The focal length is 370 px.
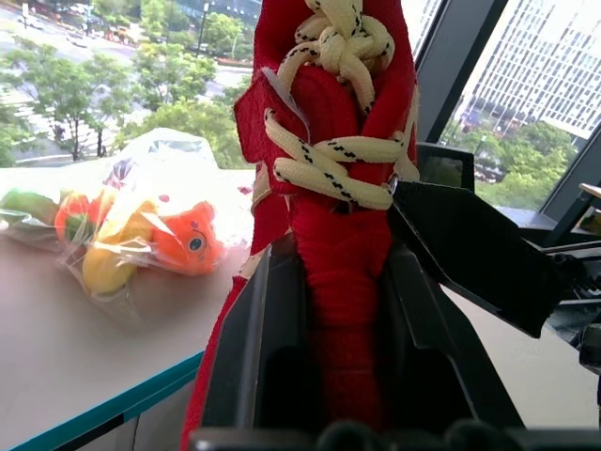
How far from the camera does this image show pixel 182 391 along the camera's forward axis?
22.9 centimetres

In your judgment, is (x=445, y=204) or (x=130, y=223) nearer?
(x=445, y=204)

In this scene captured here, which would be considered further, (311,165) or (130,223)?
(130,223)

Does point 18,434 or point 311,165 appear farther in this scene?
point 18,434

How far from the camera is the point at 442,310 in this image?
0.06 m

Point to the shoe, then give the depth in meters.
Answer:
[343,225], 0.075 meters

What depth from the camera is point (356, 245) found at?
2.92 inches

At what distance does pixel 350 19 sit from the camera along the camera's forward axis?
82 millimetres

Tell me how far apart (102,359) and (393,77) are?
30.1 cm

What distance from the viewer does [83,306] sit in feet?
1.05

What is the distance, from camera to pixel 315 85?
8.2 centimetres

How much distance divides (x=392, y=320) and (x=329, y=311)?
0.038ft

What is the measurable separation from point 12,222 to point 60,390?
0.18 m

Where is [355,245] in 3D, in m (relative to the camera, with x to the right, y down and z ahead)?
(0.011, 0.004, 0.074)

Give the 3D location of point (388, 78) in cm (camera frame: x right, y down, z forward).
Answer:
(2.0, -3.4, 8.4)

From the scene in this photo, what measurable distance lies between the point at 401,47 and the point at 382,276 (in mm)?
55

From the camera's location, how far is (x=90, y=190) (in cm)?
36.1

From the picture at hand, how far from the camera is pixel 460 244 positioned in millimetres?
109
